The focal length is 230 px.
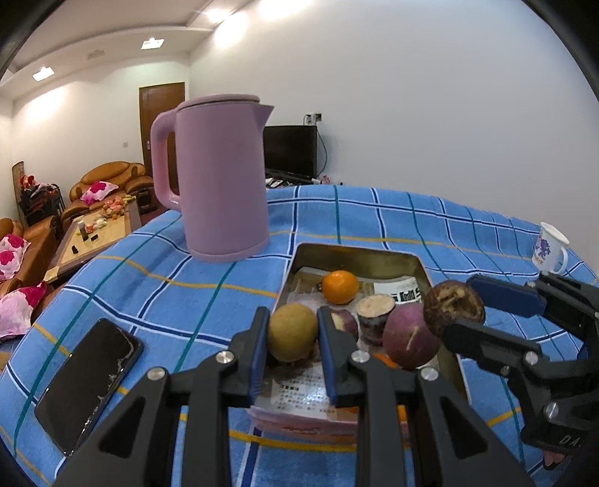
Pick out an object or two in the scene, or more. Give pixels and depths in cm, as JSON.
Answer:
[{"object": "blue checked cloth", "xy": [374, 221], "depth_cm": 38.8}, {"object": "smooth purple round fruit", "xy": [410, 339], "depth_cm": 13.4}, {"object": "cut purple-skinned stub", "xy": [375, 313], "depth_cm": 18.0}, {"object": "smooth round yellow-green fruit", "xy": [292, 332], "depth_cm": 10.1}, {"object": "upright pink plastic kettle", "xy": [221, 180], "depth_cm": 26.7}]

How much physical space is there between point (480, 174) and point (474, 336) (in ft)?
4.761

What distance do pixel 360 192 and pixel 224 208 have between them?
0.273 m

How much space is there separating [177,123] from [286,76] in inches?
81.24

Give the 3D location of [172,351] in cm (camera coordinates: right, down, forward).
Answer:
(-11.3, 8.9, 17.9)

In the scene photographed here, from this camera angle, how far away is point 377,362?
2.89 inches

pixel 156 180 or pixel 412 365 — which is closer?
pixel 412 365

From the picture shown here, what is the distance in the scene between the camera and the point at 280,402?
0.147 metres

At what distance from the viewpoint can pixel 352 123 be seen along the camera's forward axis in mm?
1459

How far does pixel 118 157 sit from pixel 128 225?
9.136 feet

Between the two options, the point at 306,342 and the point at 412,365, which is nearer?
the point at 306,342

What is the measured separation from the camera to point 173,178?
3.563 metres

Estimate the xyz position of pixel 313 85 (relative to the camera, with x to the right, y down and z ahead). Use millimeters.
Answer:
(169, -1425, 1523)

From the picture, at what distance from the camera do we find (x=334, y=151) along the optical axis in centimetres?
167.1

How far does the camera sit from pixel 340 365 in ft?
0.245

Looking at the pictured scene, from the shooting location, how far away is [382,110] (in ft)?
4.108

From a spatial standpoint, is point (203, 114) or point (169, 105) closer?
point (203, 114)

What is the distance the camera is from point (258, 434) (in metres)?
0.126
